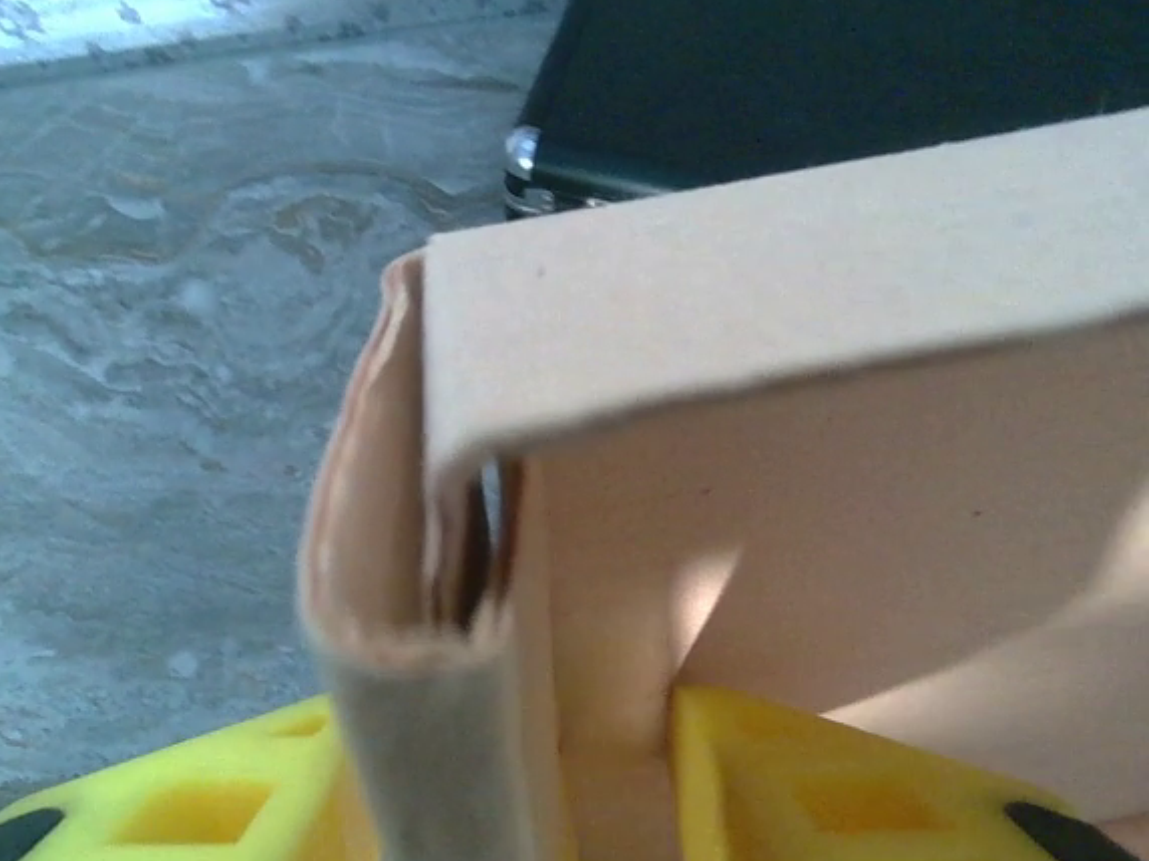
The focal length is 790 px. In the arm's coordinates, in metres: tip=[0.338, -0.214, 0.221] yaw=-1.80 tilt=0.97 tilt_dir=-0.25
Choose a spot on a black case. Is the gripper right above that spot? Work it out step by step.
Black case: pixel (700, 67)
Where the gripper would land: (527, 731)
Gap right in the picture ~ 0.080 m
Gap up in the picture ~ 0.302 m
Picture right, in the arm's axes = (cos(yaw), sin(yaw)) = (cos(-1.80), sin(-1.80)) = (-0.227, -0.974)
Picture up, in the arm's axes = (-sin(yaw), cos(yaw)) = (0.974, -0.227)
Move = gap right * picture right + gap up * picture up = 0.080 * (-0.227, -0.974) + 0.302 * (0.974, -0.227) = (0.276, -0.146) m
Target = tip + move = (0.338, -0.214) + (0.276, -0.146) = (0.614, -0.360) m
Distance to move = sqrt(0.276**2 + (-0.146)**2) = 0.312 m
Lined up (within 0.02 m)? 0.312 >= 0.02, so no
